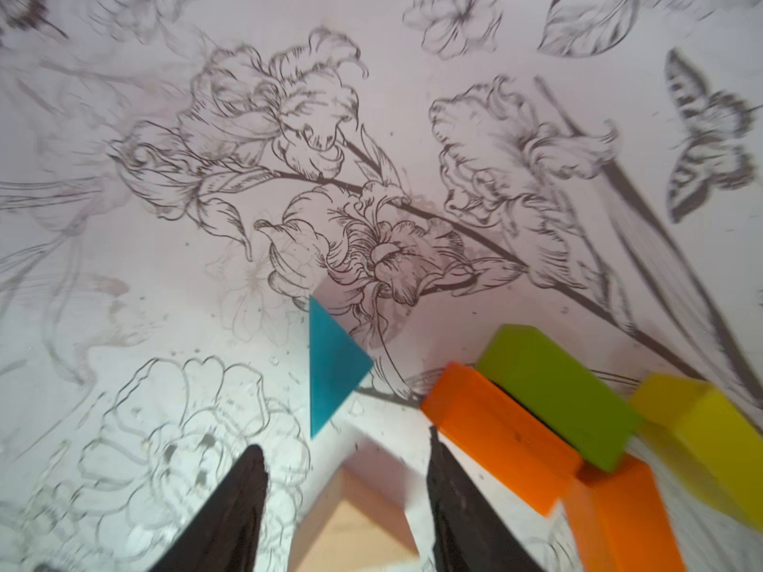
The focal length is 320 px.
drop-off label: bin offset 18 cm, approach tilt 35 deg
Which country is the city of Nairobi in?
Kenya
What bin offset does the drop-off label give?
The bin offset is 18 cm.
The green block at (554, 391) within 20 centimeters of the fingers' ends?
Yes.
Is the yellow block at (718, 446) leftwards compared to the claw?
No.
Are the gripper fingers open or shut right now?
The gripper fingers are open.
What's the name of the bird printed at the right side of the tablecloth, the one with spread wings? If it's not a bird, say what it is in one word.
Butterfly
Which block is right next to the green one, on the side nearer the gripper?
An orange block is right next to the green one.
